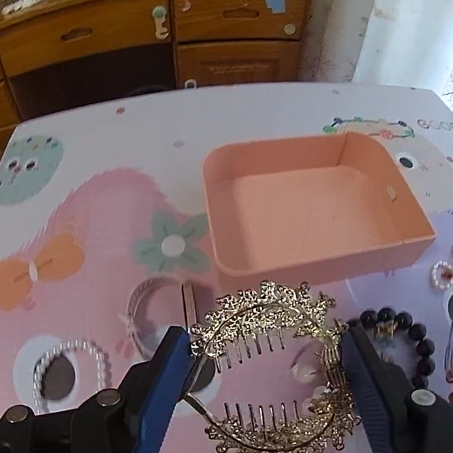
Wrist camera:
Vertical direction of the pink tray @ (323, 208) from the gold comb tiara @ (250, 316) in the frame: up
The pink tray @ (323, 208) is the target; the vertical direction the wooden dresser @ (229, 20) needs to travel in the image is down.
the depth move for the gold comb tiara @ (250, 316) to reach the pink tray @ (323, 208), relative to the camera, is farther
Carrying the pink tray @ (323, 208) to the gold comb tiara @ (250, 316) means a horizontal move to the left in the frame.
